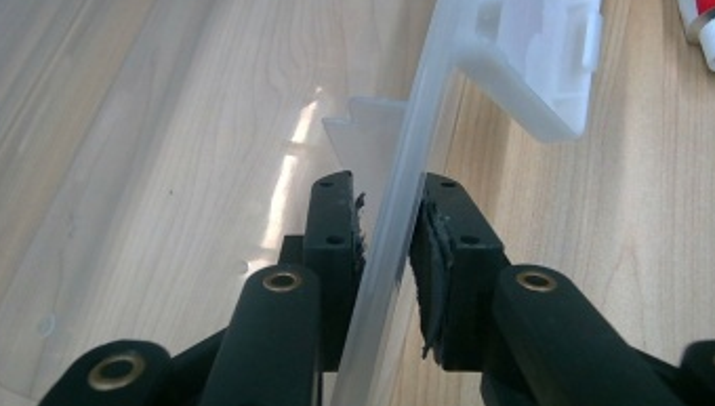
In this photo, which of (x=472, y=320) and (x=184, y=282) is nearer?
(x=472, y=320)

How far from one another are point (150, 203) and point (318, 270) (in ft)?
0.50

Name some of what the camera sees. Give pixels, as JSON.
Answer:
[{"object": "white latch", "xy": [537, 51]}]

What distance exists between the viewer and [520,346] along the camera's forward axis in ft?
0.21

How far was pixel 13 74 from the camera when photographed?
25.4 cm

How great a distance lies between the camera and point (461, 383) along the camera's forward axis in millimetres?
156

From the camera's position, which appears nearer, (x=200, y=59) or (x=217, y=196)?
(x=217, y=196)

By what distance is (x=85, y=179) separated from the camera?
0.22 m

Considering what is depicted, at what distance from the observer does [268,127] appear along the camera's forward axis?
0.694 ft

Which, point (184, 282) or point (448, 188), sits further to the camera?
point (184, 282)

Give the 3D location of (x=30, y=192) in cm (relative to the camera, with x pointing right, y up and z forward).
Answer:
(-16.1, 0.5, 22.1)

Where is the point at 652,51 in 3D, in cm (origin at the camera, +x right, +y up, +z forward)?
(12.3, 6.3, 19.3)

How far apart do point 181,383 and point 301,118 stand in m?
0.16

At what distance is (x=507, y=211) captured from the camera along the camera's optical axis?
0.581ft

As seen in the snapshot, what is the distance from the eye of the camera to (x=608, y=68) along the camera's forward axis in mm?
194

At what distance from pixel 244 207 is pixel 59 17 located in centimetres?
17.9

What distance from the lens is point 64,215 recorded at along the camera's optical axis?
21.2cm

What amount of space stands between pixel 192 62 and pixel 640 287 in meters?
0.22
